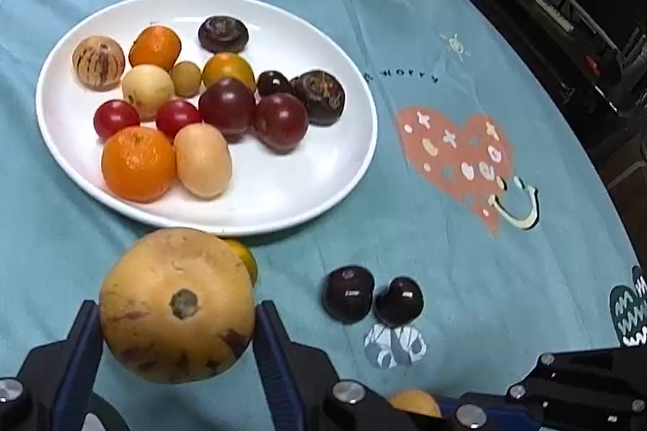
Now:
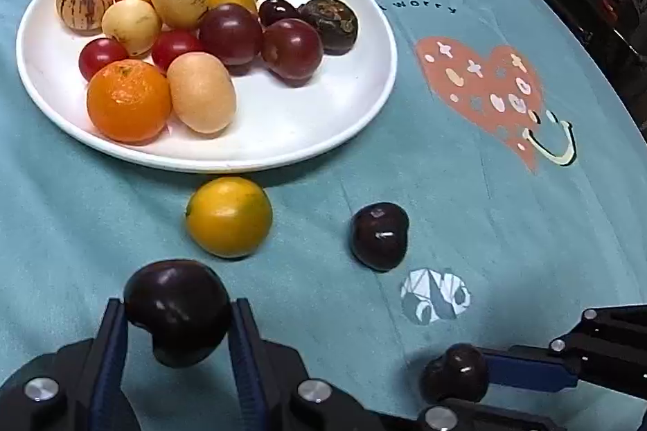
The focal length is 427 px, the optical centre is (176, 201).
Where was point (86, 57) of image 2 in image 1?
[101, 116]
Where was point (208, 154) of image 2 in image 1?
[206, 217]
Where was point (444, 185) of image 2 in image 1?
[409, 248]
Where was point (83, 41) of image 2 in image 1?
[97, 98]
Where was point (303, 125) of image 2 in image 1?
[288, 193]
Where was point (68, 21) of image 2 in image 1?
[83, 77]
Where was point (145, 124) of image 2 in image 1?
[152, 186]
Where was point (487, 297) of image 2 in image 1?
[441, 348]
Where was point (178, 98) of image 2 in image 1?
[182, 165]
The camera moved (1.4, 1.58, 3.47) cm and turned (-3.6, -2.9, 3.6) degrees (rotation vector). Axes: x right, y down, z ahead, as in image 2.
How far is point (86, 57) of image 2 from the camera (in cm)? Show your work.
In image 1: (101, 116)
Lens distortion: too large to triangulate
Depth by eye ≈ 24.4 cm
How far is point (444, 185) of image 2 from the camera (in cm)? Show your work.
In image 1: (409, 248)
Lens distortion: too large to triangulate
Depth by eye ≈ 23.1 cm
